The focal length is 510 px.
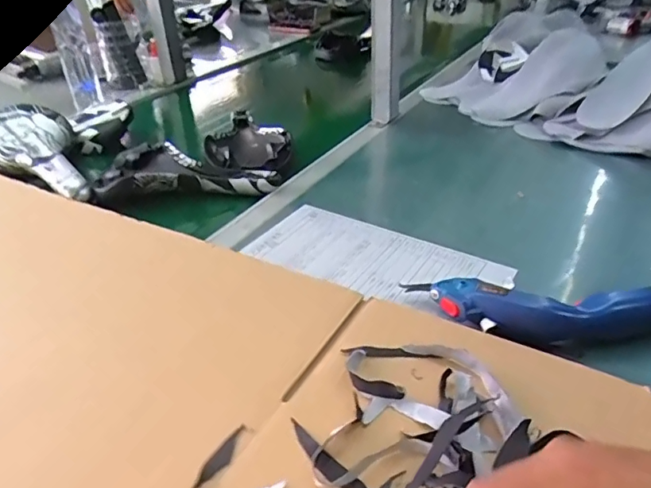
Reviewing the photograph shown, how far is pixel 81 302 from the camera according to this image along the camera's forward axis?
1.812 ft

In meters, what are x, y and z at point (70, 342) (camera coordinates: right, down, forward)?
(-0.246, 0.096, 0.510)

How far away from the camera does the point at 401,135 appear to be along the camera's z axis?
0.977 meters

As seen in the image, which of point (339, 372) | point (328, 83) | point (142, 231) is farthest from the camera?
point (328, 83)

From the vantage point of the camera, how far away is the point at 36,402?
0.445 metres

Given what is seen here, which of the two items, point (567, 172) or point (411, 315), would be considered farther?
point (567, 172)

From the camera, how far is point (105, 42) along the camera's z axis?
3.799 feet

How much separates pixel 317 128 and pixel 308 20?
402mm

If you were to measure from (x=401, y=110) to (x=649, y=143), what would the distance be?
445mm

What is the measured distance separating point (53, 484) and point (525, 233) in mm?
829

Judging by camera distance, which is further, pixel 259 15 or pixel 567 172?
pixel 259 15

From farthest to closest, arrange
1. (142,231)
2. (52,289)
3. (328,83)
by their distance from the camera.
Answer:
1. (328,83)
2. (142,231)
3. (52,289)

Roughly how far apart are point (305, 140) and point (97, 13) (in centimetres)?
103.4

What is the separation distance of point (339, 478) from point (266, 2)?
194.3 cm

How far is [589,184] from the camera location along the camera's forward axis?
85.5 cm

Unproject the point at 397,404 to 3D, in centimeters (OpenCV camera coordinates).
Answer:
(5.7, 12.7, 40.5)

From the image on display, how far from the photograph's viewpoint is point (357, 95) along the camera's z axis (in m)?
1.784

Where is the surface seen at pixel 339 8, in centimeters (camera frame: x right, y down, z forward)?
(5.7, -90.6, 197.9)

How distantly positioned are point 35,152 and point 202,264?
1.308 ft

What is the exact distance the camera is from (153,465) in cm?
37.6

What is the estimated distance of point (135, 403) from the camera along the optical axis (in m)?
0.436

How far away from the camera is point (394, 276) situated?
1.923 feet

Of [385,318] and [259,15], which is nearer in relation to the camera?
[385,318]
